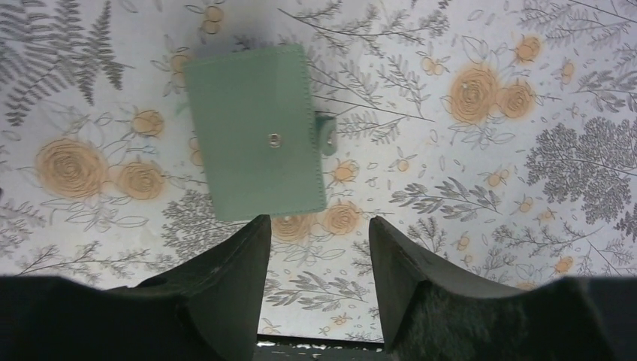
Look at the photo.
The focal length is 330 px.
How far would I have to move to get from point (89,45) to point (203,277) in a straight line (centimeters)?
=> Roughly 18.8 cm.
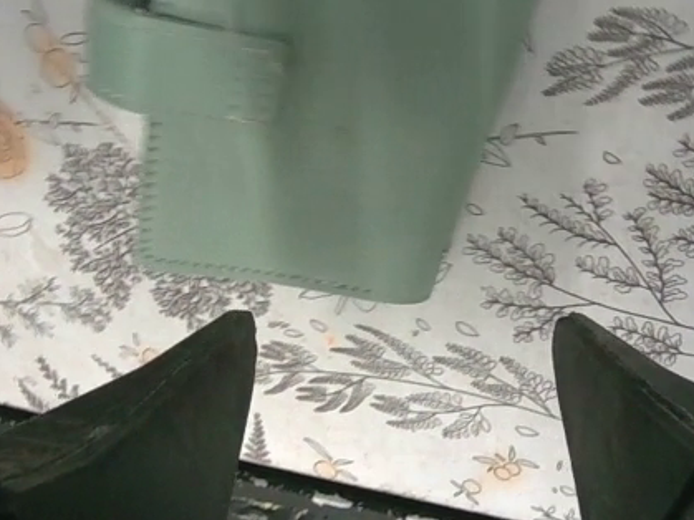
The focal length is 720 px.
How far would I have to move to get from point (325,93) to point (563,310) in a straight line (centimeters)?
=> Roughly 8.7 cm.
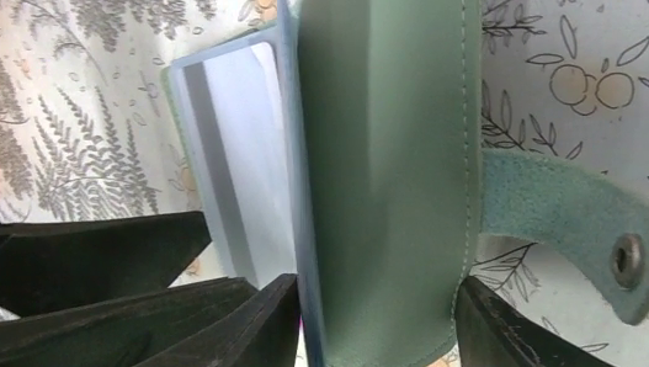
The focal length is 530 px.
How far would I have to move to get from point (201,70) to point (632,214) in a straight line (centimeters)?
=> Roughly 15.1 cm.
